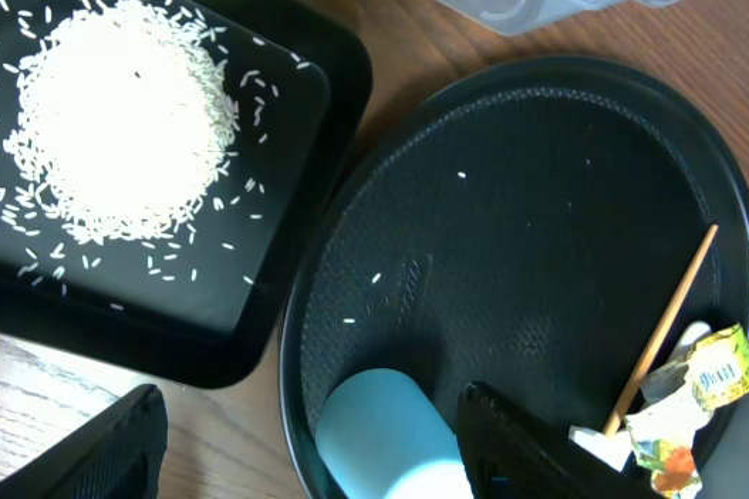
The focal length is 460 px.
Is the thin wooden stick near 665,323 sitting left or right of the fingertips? right
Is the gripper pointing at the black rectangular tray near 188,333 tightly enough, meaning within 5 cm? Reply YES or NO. NO
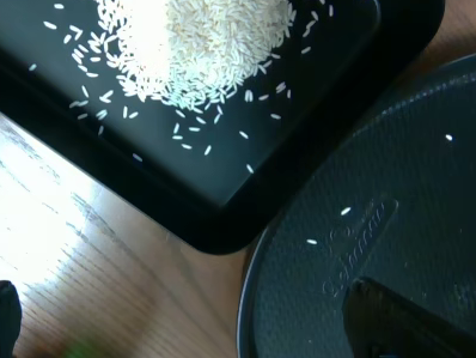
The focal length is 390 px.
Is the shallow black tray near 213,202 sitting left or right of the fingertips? right
